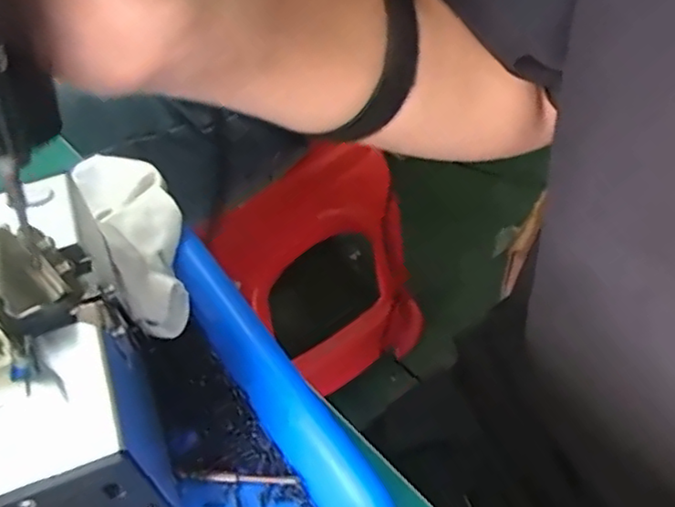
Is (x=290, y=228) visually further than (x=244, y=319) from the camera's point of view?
Yes

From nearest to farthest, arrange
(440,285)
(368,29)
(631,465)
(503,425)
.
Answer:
(368,29)
(631,465)
(503,425)
(440,285)

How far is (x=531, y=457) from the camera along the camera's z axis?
1.339 feet

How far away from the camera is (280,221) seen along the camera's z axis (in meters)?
0.761

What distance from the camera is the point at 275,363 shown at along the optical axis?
0.911 ft

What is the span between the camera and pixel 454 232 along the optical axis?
1.273 meters

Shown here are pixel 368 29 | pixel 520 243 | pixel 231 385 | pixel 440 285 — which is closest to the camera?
pixel 368 29

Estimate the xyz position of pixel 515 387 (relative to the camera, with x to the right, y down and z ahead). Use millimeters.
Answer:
(122, 92, 435)

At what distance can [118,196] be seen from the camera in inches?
12.06

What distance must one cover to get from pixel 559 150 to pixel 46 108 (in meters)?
0.226

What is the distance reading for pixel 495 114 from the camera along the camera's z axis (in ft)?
1.031

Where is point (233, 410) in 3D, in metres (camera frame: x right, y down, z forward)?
(-0.044, 0.066, 0.268)

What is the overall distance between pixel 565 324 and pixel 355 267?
956 mm

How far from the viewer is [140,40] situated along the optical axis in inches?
6.69

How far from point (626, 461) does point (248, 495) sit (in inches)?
7.66

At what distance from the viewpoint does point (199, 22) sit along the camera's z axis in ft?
0.570

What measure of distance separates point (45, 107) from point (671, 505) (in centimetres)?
30.6

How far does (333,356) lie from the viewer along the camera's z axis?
3.065 feet

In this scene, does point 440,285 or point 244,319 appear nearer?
point 244,319

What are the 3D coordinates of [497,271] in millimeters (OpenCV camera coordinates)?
(317, 35, 1259)

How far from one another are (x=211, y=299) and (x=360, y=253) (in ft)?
3.199

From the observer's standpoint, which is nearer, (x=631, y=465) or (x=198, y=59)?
(x=198, y=59)

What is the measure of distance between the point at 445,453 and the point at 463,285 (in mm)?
855
